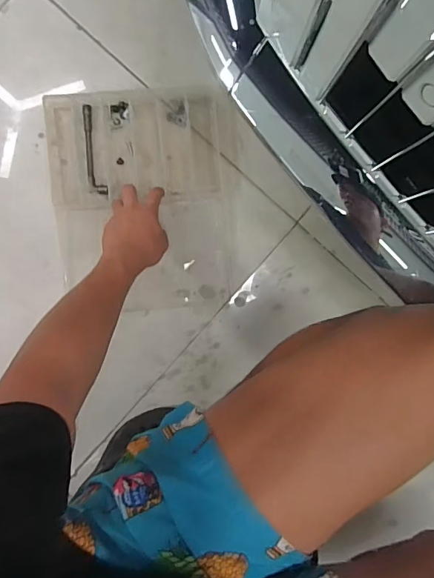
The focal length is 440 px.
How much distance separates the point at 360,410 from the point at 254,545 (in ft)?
0.493

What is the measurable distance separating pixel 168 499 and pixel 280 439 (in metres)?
0.113

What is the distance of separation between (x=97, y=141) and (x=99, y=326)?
0.405 metres

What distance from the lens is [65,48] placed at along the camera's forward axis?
0.717 meters

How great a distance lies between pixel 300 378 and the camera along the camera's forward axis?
400 mm

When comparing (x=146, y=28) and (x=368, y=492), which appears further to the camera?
(x=146, y=28)

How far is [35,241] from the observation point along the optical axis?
0.778 meters

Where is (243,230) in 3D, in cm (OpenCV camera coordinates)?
(4.5, -10.0, 74.6)

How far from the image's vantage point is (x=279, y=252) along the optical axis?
754 millimetres

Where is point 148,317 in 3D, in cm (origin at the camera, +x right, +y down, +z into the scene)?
(-11.6, 4.8, 74.1)

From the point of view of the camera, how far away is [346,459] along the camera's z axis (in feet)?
1.278

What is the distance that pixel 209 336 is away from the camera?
74.9 cm

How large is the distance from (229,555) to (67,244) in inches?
21.00

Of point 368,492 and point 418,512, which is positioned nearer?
point 368,492

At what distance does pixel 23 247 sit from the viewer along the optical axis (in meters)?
0.776

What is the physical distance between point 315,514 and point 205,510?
98 mm

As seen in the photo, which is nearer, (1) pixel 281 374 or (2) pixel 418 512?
(1) pixel 281 374

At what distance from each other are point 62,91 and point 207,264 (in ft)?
1.169

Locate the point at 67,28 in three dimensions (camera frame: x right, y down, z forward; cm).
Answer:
(-24.3, -42.3, 71.9)

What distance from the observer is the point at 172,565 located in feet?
1.229

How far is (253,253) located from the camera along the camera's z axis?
0.750m
